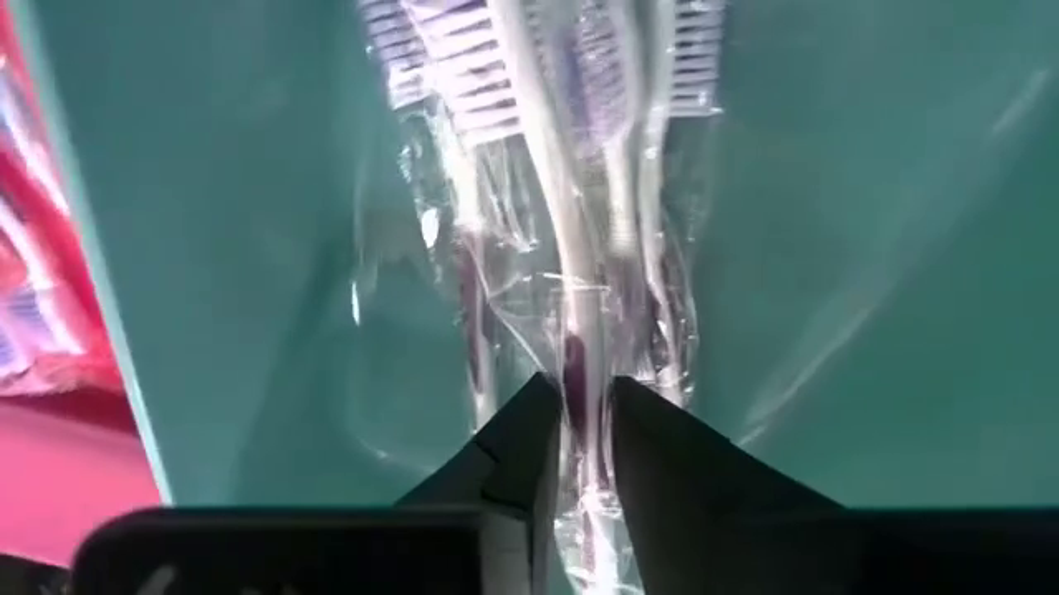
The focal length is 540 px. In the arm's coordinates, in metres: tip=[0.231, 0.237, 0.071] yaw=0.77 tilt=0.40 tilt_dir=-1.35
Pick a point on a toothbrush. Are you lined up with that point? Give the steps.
Toothbrush: pixel (685, 65)
Spot straight below the gripper: (588, 371)
Error right in the image ≈ 0.011 m
Error up in the image ≈ 0.052 m
Image right, in the arm's axes = (cos(yaw), sin(yaw)) = (cos(0.77), sin(0.77)) = (0.718, 0.696)
Image up, in the arm's axes = (-sin(yaw), cos(yaw)) = (-0.696, 0.718)
Move = error right × image right + error up × image up = 0.011 × (0.718, 0.696) + 0.052 × (-0.696, 0.718) = (-0.028, 0.045) m
Goal = tip + move = (0.231, 0.237) + (-0.028, 0.045) = (0.203, 0.282) m
Distance to move = √((-0.028)² + 0.045²) = 0.053 m
Lined up (within 0.02 m)? 0.053 ≥ 0.02, so no
